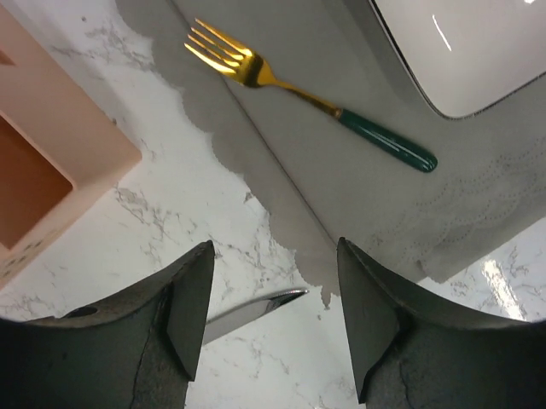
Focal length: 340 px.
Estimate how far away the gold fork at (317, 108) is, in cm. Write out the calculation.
True span: about 19.4 cm
Edge pixels: (189, 34), (429, 172)
Span in pixels = sqrt((429 - 189)^2 + (172 - 34)^2) = 277 px
Depth = focal length * true span / span in pixels = 340 * 19.4 / 277 = 23.8 cm
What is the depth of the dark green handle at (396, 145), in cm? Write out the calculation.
True span: about 8.0 cm
Edge pixels: (341, 114), (435, 167)
Span in pixels = sqrt((435 - 341)^2 + (167 - 114)^2) = 108 px
Depth = focal length * true span / span in pixels = 340 * 8.0 / 108 = 25.2 cm
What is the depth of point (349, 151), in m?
0.245
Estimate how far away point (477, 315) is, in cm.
6.9
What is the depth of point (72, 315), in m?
0.071
